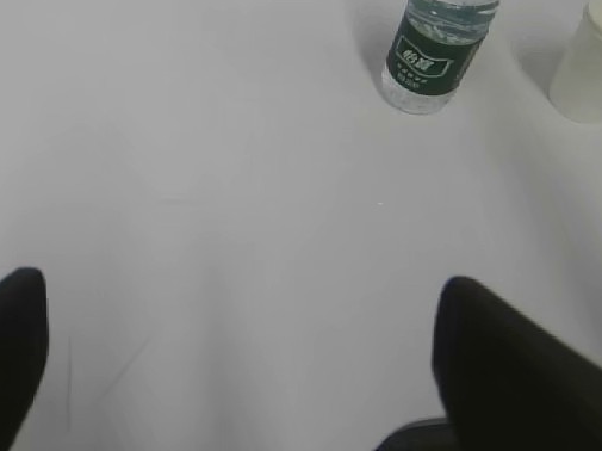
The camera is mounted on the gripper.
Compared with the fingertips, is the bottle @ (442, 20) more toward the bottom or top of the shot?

top

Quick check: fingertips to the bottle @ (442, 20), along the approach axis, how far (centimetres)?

26.7

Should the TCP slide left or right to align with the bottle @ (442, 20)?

right

